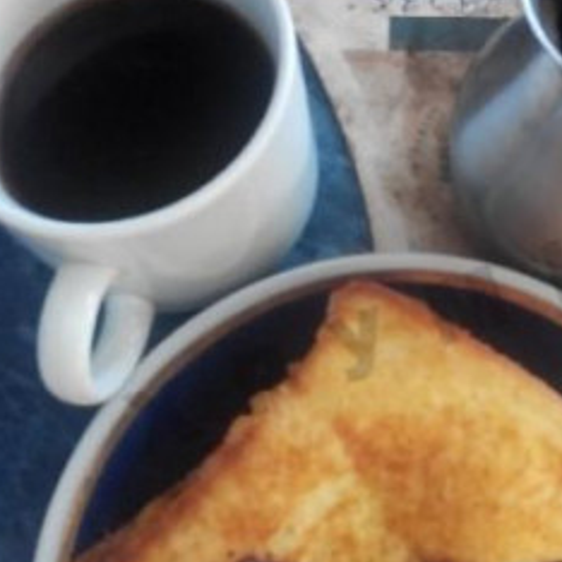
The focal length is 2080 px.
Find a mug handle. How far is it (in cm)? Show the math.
Pixel: (90, 335)
Opposite edges: (80, 404), (99, 267)
Size in pixels = sqrt((99 - 80)**2 + (404 - 267)**2) = 138 px
Real size ~ 3.1 cm
Distance from the camera = focal length * real size / size in pixels = 2080 * 3.1 / 138 = 46.7 cm
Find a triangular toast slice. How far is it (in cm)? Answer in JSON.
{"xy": [383, 483], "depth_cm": 49.3}
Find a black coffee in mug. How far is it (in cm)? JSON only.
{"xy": [128, 102], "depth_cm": 49.3}
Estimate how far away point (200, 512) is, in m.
0.485
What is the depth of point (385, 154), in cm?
54.5
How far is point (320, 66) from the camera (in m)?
0.548
